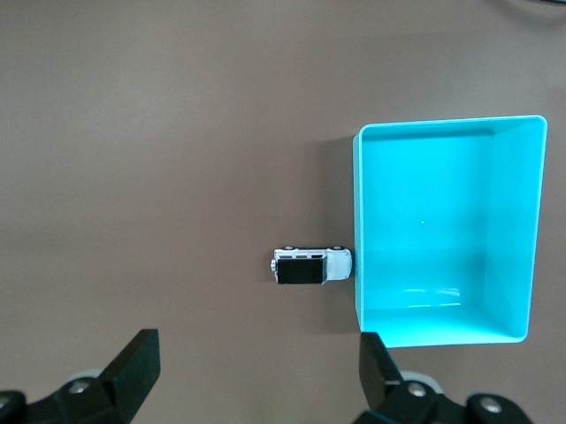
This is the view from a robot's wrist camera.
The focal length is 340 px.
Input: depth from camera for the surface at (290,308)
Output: 59.8 centimeters or so.
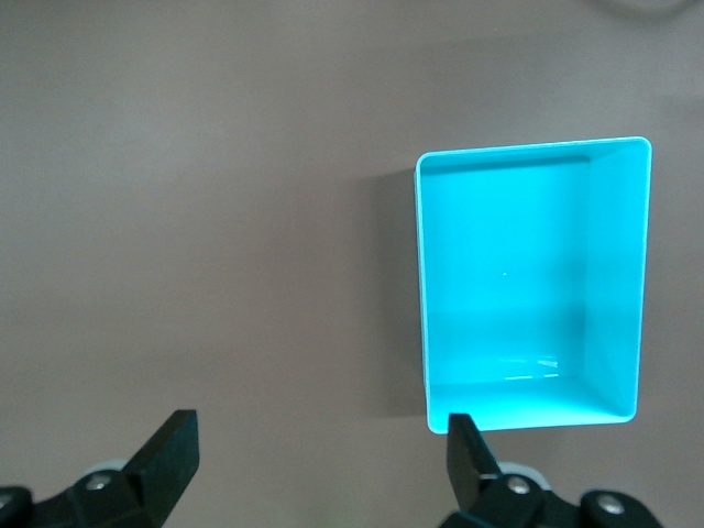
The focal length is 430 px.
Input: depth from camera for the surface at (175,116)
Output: 52.9 centimeters or so.
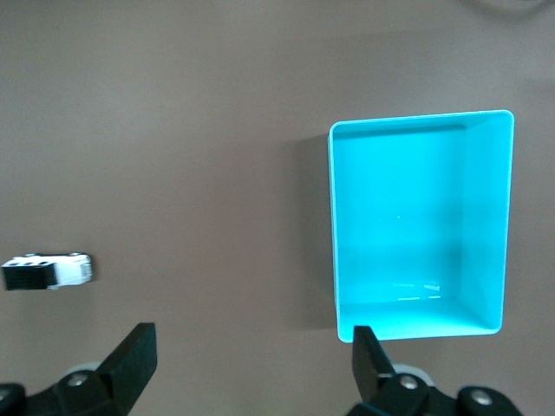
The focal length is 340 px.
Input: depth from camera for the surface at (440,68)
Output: 51.8 centimeters or so.
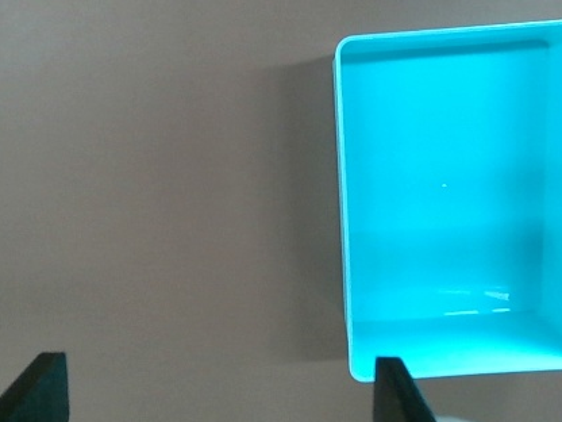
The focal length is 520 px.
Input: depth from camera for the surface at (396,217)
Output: 57.7 centimeters or so.
